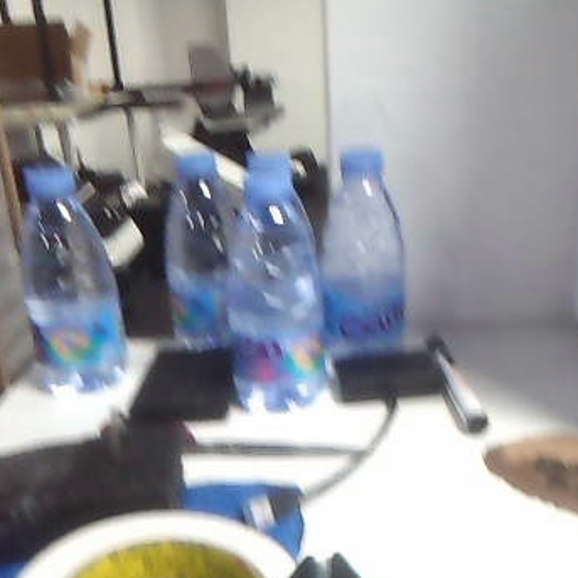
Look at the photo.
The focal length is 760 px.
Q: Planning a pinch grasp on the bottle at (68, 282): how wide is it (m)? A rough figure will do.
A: Around 0.06 m.
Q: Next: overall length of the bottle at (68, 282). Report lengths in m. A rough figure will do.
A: Around 0.17 m.
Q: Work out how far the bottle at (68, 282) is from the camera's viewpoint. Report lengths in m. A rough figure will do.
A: Around 0.56 m.
